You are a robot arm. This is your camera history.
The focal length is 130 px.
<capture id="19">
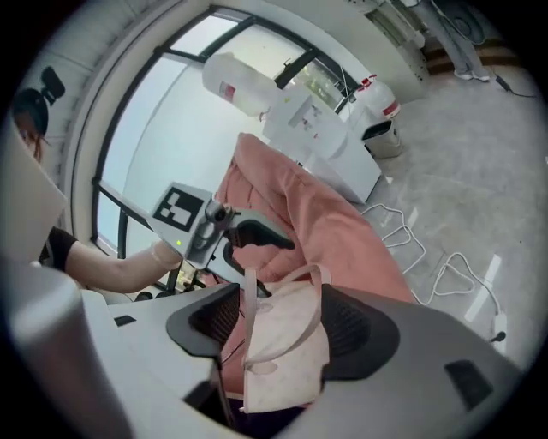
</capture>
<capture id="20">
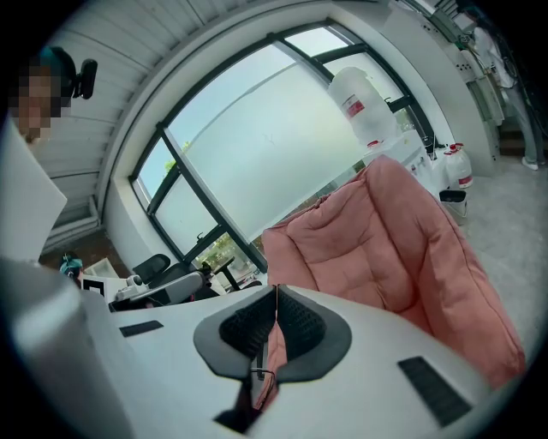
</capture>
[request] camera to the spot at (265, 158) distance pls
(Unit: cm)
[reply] 117.2 centimetres
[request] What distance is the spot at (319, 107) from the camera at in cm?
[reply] 98.4 centimetres
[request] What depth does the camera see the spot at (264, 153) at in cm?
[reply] 115.9 centimetres
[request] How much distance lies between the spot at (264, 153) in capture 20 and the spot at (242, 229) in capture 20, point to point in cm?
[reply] 82.3 centimetres
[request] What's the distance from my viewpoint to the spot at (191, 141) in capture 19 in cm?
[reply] 100.6 centimetres
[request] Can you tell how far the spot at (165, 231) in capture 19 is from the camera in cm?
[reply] 14.2 centimetres
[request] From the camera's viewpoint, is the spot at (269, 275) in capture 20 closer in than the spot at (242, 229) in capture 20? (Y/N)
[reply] Y
